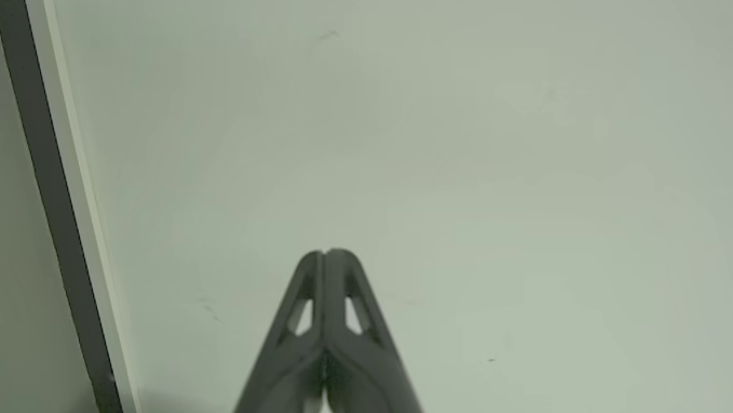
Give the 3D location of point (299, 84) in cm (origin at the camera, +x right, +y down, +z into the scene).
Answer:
(-6.8, -12.1, 53.5)

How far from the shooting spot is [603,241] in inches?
22.19

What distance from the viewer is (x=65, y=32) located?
50.8cm

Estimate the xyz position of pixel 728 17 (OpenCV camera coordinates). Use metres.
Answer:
(0.311, -0.162, 0.485)

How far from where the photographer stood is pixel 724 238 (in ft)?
1.813

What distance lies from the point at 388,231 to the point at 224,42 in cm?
25.7

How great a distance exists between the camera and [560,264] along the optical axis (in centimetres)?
57.8

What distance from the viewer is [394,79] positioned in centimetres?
52.7

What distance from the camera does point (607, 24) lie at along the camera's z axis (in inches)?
19.41

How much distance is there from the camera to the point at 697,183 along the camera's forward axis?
536 millimetres

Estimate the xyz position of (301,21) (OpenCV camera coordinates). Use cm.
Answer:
(-6.2, -17.4, 50.7)

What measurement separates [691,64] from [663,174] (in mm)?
104

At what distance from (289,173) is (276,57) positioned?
11.9cm

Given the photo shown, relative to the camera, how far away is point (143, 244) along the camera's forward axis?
615 mm

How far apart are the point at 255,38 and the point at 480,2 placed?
0.211m

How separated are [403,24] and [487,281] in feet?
0.943

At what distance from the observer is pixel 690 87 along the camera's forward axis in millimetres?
502

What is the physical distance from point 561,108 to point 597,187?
89 mm
